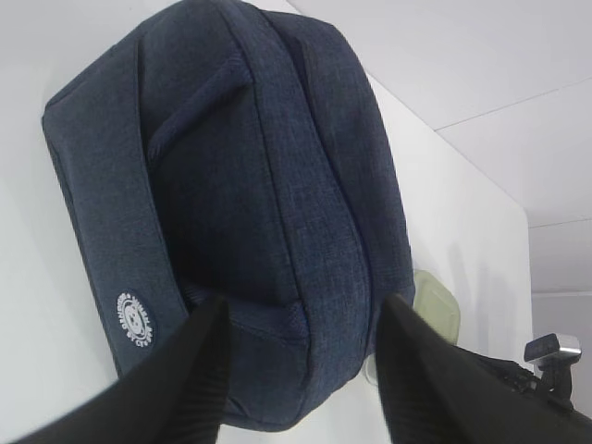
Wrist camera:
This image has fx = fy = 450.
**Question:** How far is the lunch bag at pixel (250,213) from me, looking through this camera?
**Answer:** Looks like 20.1 cm.

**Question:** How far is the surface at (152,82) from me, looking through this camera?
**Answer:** Looks like 22.9 cm.

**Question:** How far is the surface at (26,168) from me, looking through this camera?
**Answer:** Looks like 30.1 cm.

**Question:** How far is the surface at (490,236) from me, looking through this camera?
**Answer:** Looks like 74.5 cm.

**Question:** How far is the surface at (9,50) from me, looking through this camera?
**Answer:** Looks like 30.5 cm.

